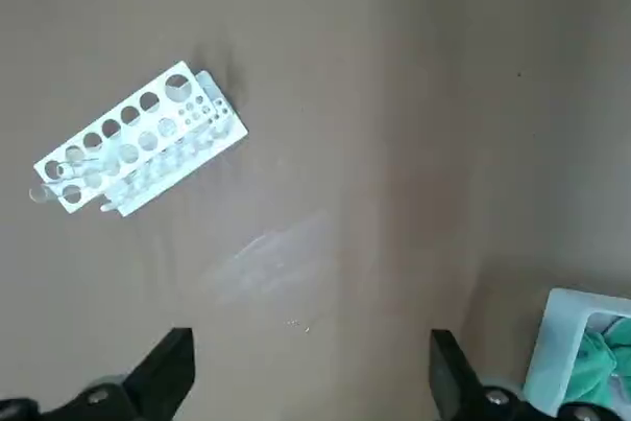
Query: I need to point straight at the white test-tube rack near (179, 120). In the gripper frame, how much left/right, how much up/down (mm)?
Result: Move 175 mm left and 106 mm up.
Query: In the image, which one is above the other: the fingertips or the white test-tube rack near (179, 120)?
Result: In the image, the white test-tube rack near (179, 120) is above the fingertips.
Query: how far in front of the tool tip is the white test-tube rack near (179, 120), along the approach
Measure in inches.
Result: The white test-tube rack near (179, 120): 12.5 in.
